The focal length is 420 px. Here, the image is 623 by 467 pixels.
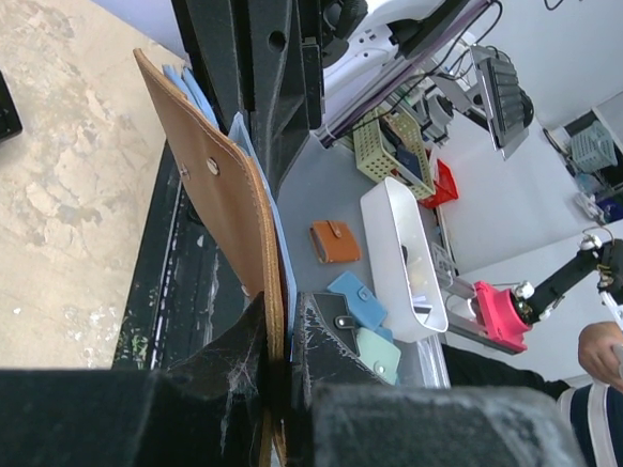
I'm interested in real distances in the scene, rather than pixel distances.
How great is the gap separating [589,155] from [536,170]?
314 mm

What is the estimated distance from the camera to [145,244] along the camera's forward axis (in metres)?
0.518

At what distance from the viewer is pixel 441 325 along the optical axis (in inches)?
29.78

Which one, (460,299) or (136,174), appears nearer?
(136,174)

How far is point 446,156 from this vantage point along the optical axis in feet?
11.410

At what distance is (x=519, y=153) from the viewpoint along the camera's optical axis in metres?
2.927

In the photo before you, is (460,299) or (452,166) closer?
(460,299)

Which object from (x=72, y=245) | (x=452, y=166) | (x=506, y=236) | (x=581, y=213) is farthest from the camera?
(x=452, y=166)

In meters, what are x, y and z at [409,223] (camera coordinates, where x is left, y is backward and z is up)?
(-0.210, -0.894, 0.021)

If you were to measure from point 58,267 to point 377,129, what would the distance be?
72.5 centimetres

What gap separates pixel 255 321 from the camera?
111 millimetres

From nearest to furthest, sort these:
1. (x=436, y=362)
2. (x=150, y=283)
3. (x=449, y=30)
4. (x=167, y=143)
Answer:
(x=150, y=283) → (x=167, y=143) → (x=449, y=30) → (x=436, y=362)

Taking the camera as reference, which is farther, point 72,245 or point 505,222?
point 505,222

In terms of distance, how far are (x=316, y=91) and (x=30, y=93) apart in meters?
0.457

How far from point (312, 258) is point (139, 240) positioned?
0.293 meters

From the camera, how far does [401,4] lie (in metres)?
0.414

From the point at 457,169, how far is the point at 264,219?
3.468 metres

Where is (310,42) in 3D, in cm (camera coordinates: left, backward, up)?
(0.0, -21.8, 10.1)

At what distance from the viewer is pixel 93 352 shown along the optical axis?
418mm

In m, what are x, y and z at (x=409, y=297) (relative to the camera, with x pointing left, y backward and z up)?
(-0.167, -0.713, -0.110)

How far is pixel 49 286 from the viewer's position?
0.420m

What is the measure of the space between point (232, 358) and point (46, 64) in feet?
2.042

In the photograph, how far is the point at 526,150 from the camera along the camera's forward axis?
289.6 centimetres
